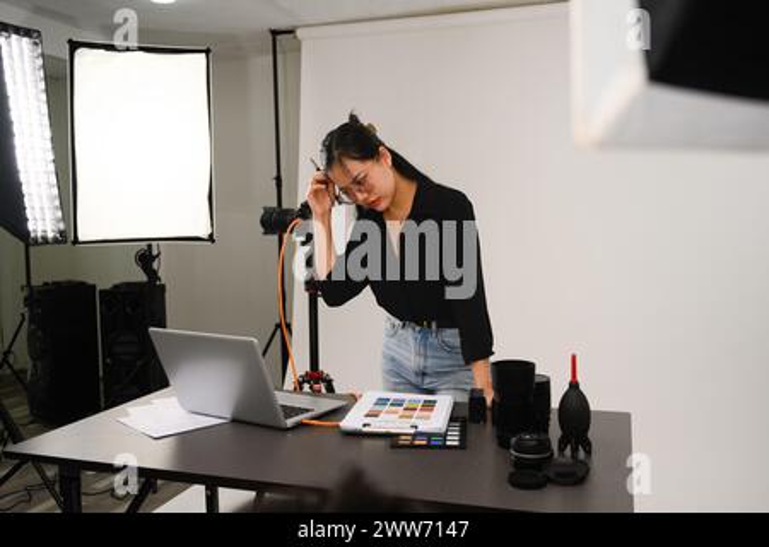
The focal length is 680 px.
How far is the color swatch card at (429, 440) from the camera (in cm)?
155.3
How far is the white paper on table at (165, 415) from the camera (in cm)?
177.6
